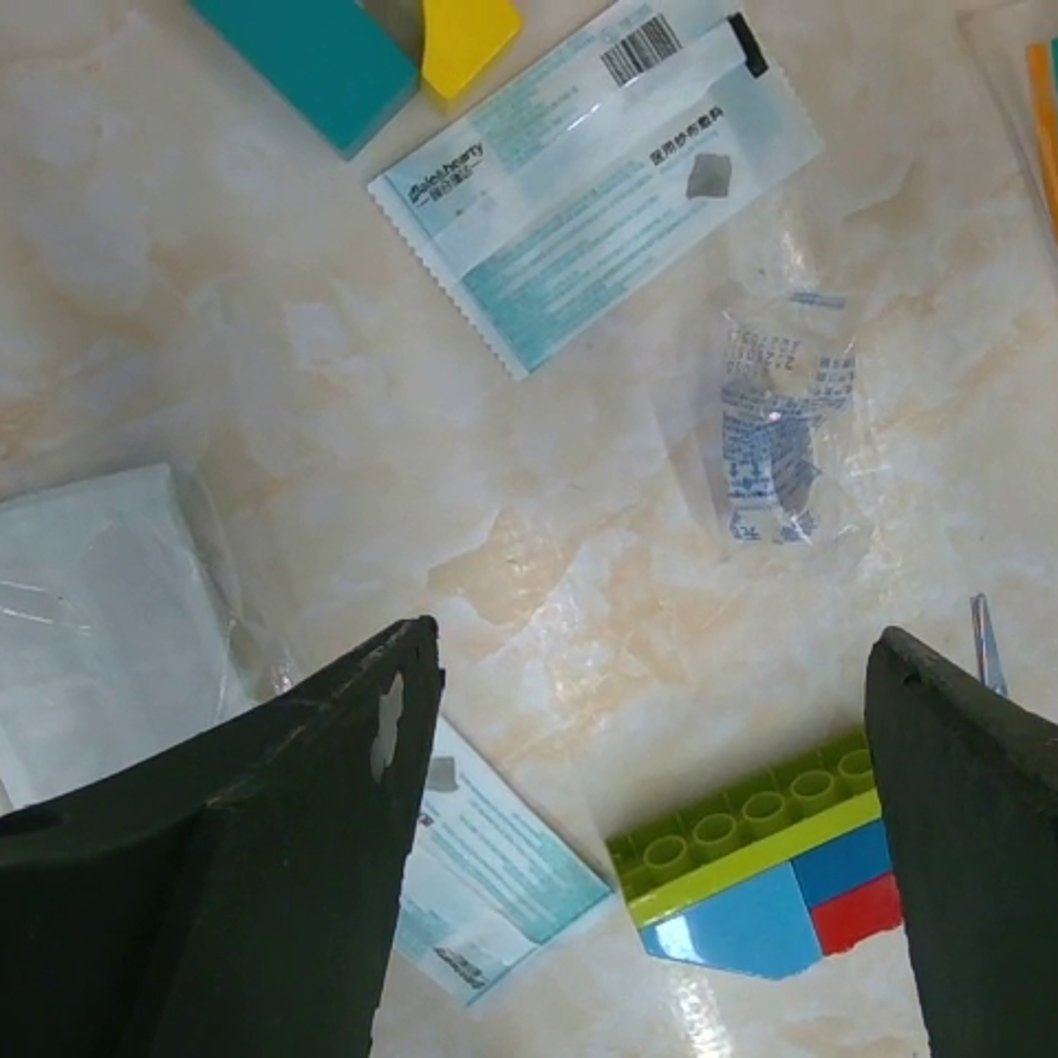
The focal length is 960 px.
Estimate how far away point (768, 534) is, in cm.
25.4
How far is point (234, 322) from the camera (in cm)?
23.2
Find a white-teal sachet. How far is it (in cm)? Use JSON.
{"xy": [598, 166], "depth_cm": 24.0}
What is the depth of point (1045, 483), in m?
0.297
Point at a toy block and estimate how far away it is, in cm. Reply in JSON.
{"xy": [763, 860], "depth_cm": 27.0}
